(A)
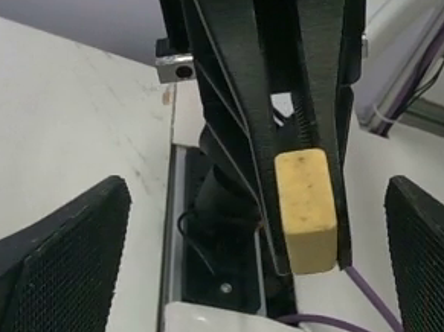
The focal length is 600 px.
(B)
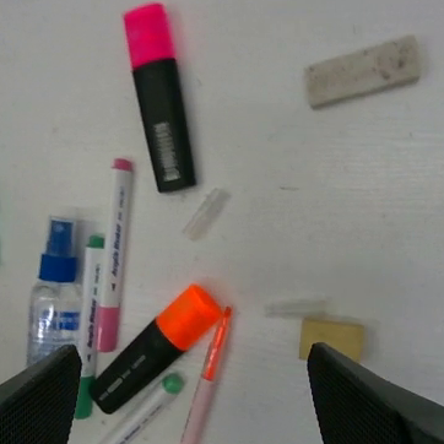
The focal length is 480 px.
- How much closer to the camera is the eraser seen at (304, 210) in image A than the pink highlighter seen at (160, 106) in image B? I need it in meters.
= 0.119
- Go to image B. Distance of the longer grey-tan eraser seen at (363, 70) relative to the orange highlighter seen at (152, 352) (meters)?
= 0.190
